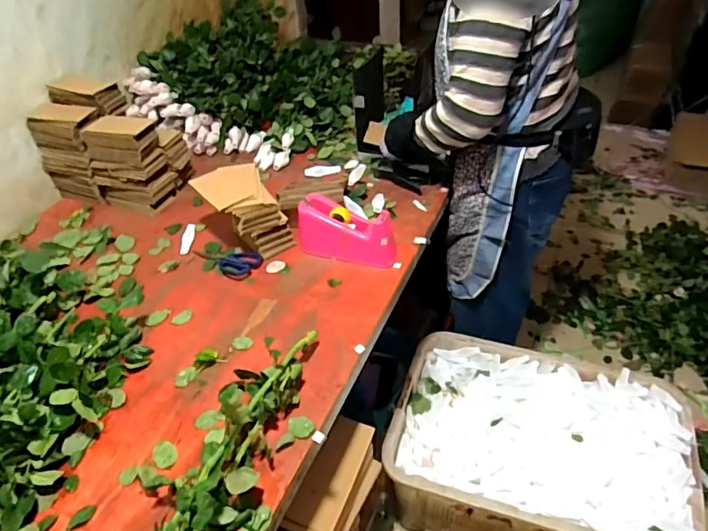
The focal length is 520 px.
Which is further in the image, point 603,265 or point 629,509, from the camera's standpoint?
point 603,265

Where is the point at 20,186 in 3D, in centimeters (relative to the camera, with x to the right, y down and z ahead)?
(-79.4, -18.9, 124.0)

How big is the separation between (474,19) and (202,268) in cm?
71.2

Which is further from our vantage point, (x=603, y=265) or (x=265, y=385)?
(x=603, y=265)

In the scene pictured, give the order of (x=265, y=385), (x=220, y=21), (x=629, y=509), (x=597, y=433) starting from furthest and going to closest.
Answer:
(x=220, y=21) > (x=597, y=433) > (x=629, y=509) > (x=265, y=385)

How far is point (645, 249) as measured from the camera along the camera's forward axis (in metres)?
2.270

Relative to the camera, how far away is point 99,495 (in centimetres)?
70.7

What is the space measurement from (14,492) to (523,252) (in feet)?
3.747

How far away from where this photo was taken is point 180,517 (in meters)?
0.633

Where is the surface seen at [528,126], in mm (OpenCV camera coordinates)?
(365, -291, 1105)

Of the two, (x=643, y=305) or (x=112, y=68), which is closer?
(x=112, y=68)

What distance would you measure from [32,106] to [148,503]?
3.307 feet

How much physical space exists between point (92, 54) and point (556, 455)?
1533 millimetres

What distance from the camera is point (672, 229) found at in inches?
93.67

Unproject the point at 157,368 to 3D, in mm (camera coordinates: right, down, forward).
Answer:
(-334, 174, 880)

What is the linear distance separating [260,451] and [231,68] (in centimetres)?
126.5

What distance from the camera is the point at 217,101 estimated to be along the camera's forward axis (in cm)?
150.7

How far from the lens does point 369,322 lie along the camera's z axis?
94.6 centimetres

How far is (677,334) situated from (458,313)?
962 millimetres

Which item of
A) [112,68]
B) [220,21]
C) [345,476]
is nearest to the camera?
[345,476]

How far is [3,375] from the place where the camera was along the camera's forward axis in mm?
798

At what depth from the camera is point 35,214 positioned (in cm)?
127.4

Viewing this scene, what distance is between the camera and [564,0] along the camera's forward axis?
97.9 cm
